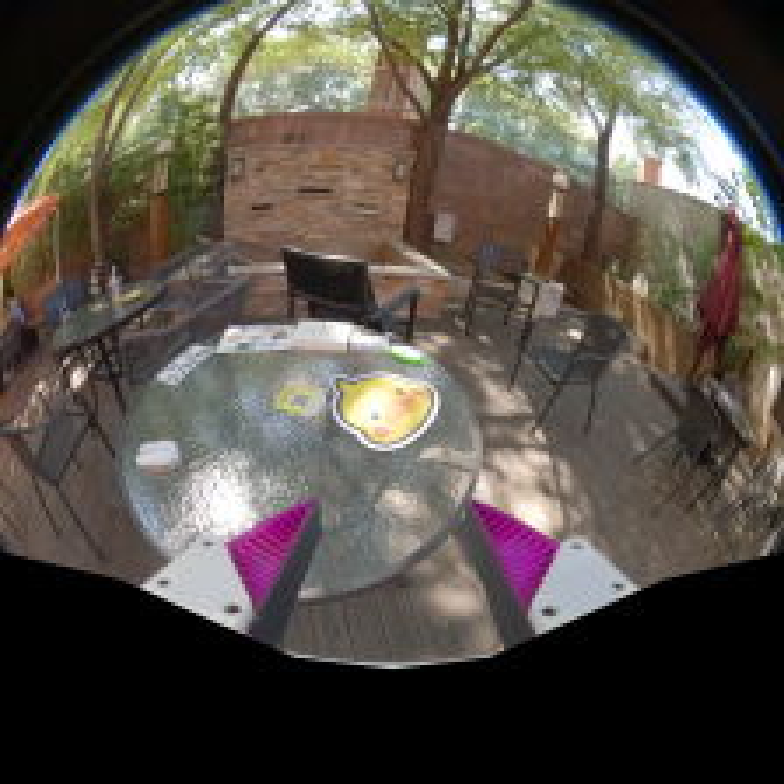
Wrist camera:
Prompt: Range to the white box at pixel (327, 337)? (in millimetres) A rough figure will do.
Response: 799

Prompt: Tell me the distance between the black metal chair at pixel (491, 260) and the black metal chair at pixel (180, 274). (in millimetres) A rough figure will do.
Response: 2867

